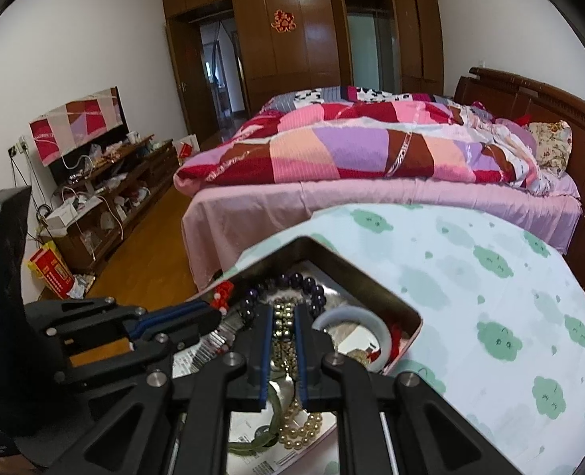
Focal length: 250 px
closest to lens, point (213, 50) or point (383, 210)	Point (383, 210)
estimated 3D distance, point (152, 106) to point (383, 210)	281.6 centimetres
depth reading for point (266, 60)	245.1 centimetres
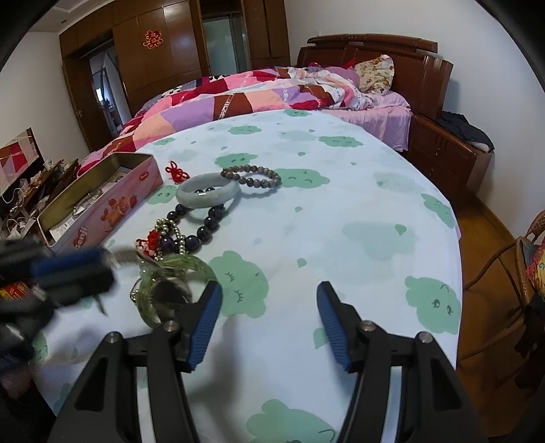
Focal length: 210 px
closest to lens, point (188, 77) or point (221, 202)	Point (221, 202)
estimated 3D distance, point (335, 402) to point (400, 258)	11.6 centimetres
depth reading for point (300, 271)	15.4 centimetres
